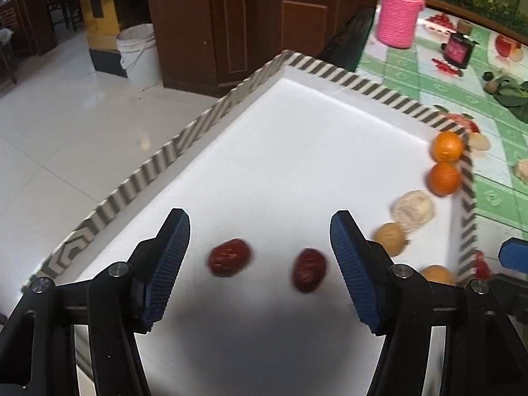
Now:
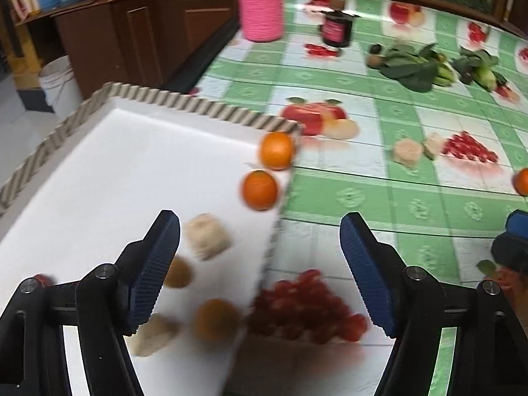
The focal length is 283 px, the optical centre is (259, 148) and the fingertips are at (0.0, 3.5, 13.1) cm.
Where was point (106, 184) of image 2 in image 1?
[297, 150]
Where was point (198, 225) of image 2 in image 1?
[417, 200]
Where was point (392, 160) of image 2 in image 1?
[514, 174]
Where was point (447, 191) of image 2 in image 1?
out of view
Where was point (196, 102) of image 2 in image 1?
[380, 90]
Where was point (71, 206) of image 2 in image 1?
[260, 167]
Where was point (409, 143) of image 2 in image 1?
[527, 163]
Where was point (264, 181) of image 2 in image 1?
[452, 171]
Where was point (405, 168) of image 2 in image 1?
[522, 182]
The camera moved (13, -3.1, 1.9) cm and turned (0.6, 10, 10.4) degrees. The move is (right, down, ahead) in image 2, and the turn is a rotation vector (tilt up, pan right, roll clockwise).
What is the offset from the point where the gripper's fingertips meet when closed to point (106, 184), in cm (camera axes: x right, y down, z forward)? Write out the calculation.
Match in image 1: (297, 150)
Lens distortion: too large to triangulate
Estimated depth ≈ 22.9 cm
Right of the camera ≈ -13.9 cm
Down from the camera ≈ 3.3 cm
From the fingertips = (right, down, depth) - fingertips = (-13.9, 3.3, 22.9) - (0.0, 3.5, 13.1) = (-13.9, -0.2, 9.8) cm
If I closed now, would that point be between the fingertips? no
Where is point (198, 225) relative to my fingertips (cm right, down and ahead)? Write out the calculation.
Match in image 1: (417, 200)
Lens distortion: too large to triangulate
Estimated depth ≈ 18.1 cm
Right of the camera ≈ -4.1 cm
Down from the camera ≈ 5.2 cm
From the fingertips = (right, down, depth) - fingertips = (-4.1, 5.2, 18.1) - (0.0, 3.5, 13.1) = (-4.1, 1.7, 5.0) cm
If I closed now, would that point be between the fingertips? no
